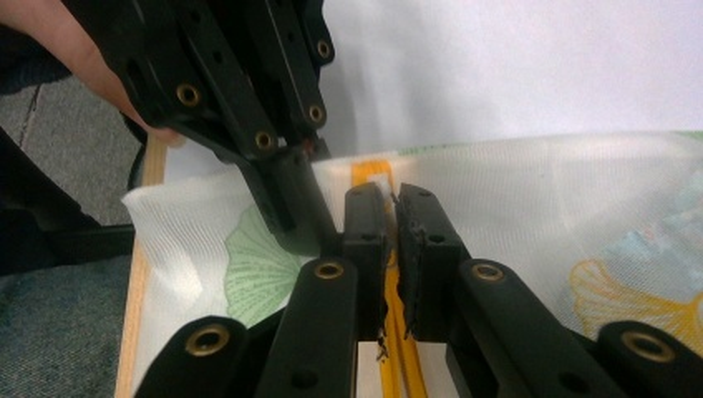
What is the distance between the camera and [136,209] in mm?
115

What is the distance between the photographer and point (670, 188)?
13.0 cm

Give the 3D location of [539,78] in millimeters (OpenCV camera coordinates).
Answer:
(93, -59, 176)

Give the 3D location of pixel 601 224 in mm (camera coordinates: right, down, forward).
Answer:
(91, 9, 130)

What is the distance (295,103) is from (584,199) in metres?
0.111

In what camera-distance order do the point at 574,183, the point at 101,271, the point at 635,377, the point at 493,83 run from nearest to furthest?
1. the point at 635,377
2. the point at 574,183
3. the point at 493,83
4. the point at 101,271

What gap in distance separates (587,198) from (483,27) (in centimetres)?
11.0

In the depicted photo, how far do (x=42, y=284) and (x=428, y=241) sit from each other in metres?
0.257

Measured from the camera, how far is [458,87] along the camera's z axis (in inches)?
6.86

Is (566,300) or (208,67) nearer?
(208,67)

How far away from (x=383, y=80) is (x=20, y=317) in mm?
241

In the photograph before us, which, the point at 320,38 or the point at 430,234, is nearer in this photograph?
the point at 430,234

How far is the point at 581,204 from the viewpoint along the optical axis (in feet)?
0.440

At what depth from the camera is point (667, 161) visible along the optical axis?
133 millimetres

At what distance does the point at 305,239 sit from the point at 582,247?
0.097m

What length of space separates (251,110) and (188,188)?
3.9 cm

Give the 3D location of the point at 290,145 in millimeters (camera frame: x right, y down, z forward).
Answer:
(-19, -17, 115)

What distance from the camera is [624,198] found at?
0.131 m

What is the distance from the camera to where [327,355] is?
49 mm

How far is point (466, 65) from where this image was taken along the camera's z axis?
0.591 ft

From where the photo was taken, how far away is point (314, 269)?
0.224 feet

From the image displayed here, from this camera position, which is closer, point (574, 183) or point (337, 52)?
point (574, 183)

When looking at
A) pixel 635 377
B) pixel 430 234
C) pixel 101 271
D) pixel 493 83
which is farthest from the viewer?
pixel 101 271
